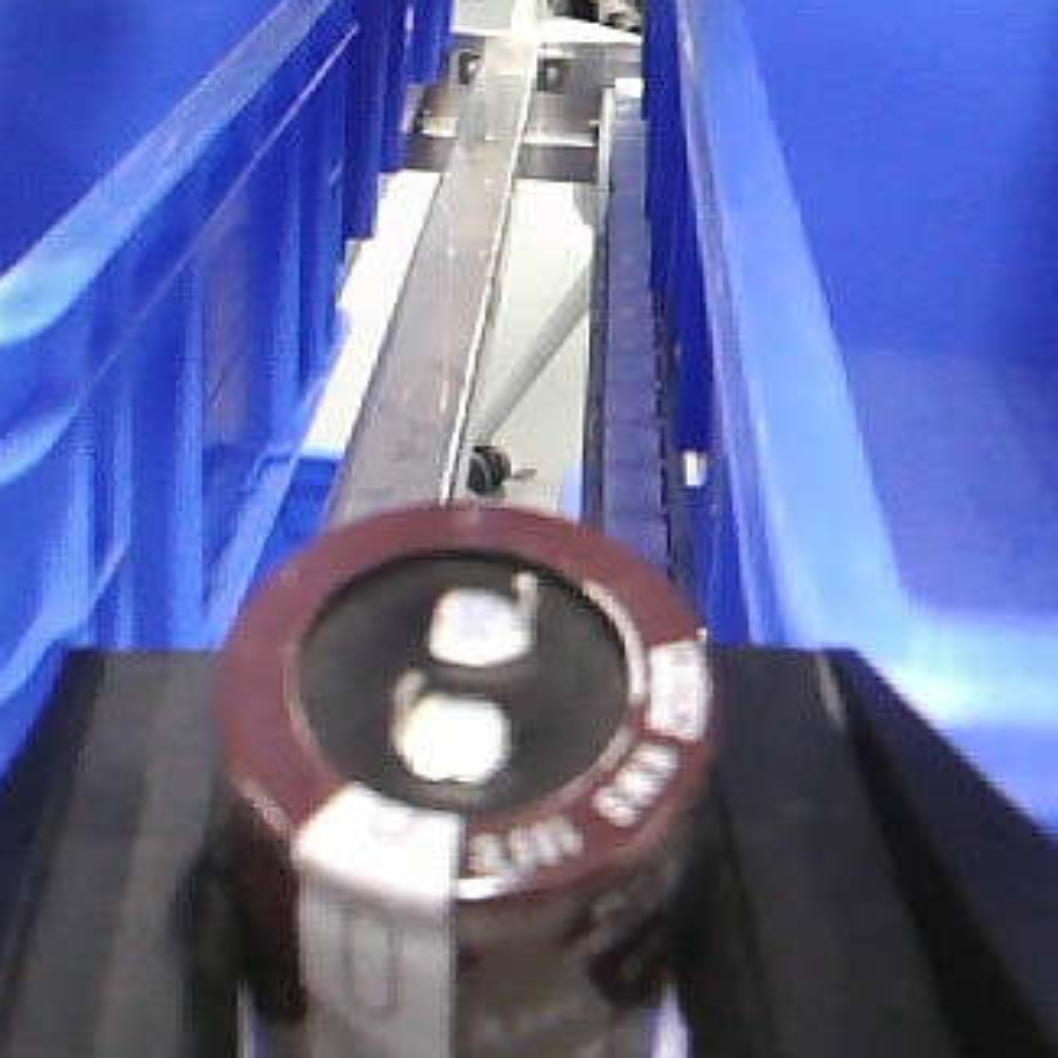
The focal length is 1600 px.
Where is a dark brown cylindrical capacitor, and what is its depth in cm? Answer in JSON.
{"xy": [463, 691], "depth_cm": 9.3}
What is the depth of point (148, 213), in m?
0.330
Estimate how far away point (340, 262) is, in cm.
63.4
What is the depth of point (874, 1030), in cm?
7.9
